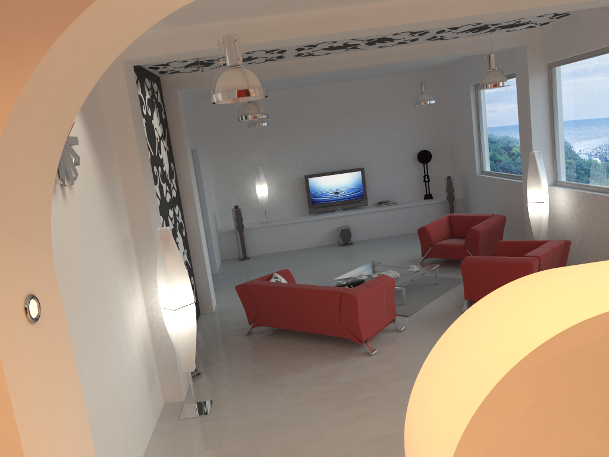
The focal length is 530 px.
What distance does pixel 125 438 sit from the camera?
4017 millimetres

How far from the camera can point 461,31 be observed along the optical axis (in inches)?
274

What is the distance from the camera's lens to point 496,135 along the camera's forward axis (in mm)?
9902

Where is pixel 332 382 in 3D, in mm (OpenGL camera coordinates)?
(274, -1528, -5223)

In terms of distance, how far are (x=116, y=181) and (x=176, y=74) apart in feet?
10.3

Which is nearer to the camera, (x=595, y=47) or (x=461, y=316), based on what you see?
(x=461, y=316)

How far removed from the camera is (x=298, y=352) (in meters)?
6.07

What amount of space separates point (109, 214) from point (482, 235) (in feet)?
19.2

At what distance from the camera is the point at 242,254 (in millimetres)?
11322

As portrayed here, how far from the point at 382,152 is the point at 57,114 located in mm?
10697

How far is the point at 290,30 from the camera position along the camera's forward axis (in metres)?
4.76

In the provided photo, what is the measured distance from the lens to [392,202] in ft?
39.3

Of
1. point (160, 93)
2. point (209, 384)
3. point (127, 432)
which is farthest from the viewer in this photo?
point (160, 93)

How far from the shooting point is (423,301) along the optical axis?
7191 mm

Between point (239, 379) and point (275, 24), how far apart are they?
11.7 feet

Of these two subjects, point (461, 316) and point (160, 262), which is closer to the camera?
point (461, 316)

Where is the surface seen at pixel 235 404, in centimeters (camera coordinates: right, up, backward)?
(-66, -168, -504)

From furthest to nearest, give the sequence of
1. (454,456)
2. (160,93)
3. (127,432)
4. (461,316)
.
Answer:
(160,93) → (127,432) → (461,316) → (454,456)

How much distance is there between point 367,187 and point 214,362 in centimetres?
704

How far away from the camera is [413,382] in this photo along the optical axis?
500 cm

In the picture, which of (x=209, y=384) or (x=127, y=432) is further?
(x=209, y=384)

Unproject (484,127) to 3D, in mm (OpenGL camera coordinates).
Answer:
(3550, 1983, -10373)

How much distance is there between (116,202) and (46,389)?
9.76 ft
